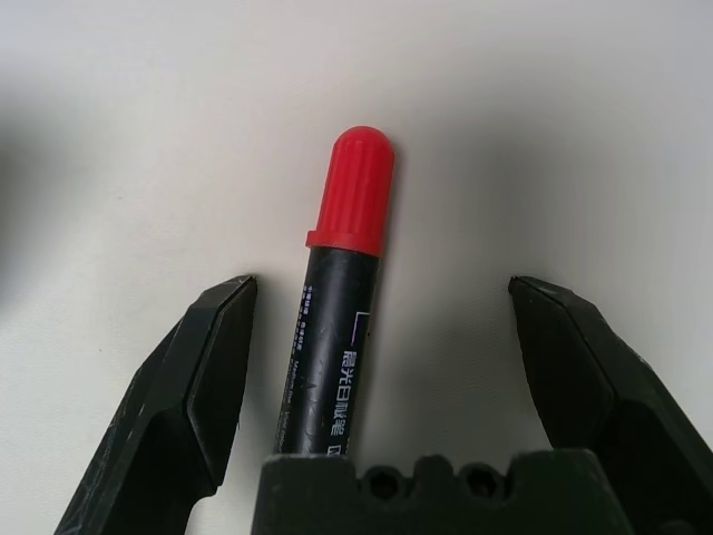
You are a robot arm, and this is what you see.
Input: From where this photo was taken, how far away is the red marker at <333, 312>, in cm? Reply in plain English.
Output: In camera coordinates, the red marker at <333, 312> has a depth of 10.9 cm.
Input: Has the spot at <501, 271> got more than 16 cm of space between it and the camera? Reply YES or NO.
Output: NO
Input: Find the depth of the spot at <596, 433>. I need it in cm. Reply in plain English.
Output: Relative to the camera, the spot at <596, 433> sits at a depth of 8.0 cm.
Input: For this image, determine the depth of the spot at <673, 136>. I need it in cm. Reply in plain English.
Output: In this image, the depth of the spot at <673, 136> is roughly 12.6 cm.
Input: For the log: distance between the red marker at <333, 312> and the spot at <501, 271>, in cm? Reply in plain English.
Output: As the crow flies, the red marker at <333, 312> to the spot at <501, 271> is 5.1 cm.
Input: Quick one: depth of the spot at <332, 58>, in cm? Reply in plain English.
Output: The camera is separated from the spot at <332, 58> by 12.7 cm.
